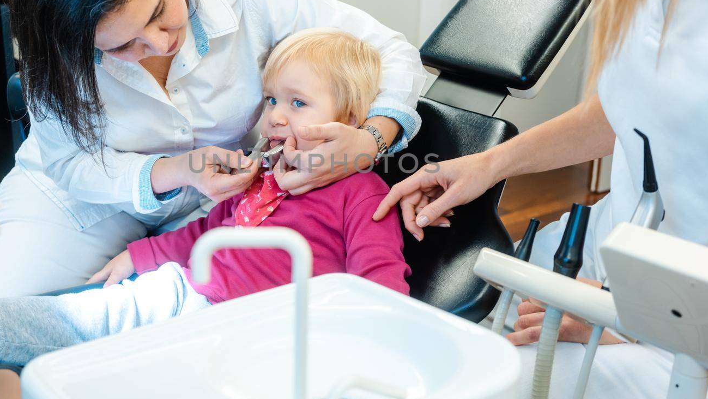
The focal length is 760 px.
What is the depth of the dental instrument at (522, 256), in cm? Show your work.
Edge pixels: (534, 218), (496, 332)
Real size ≈ 12.3 cm
Size in pixels = √((534 − 496)² + (332 − 218)²) = 120 px
Distance = focal length × real size ÷ size in pixels = 760 × 12.3 ÷ 120 = 77.9 cm
